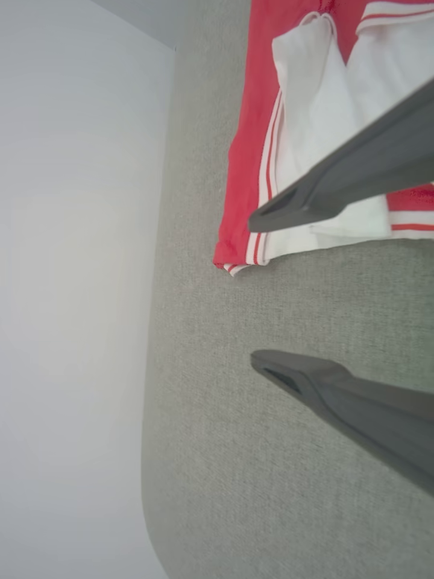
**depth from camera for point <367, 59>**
~16.0 centimetres

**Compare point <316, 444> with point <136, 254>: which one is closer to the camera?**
point <316, 444>

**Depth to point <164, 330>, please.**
~36.0 centimetres

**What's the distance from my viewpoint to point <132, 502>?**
~59.2 centimetres

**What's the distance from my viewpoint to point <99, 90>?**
~56.6 centimetres

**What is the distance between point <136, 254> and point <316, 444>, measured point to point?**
~51.1 centimetres

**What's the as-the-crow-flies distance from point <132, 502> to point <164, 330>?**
~46.4 centimetres

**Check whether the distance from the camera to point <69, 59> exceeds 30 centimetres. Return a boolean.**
true

